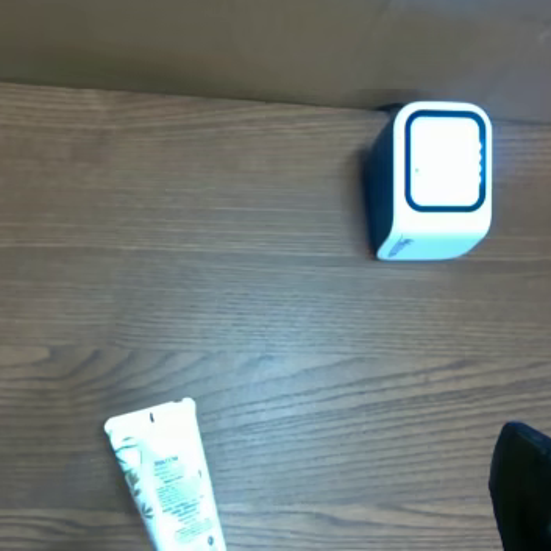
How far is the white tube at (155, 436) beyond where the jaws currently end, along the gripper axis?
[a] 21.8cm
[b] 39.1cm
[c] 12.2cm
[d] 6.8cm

[a]

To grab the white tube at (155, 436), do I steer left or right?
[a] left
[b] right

[a]

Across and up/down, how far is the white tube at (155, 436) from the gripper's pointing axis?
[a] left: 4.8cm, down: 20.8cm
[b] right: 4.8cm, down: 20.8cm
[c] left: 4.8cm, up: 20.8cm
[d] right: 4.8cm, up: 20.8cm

[a]

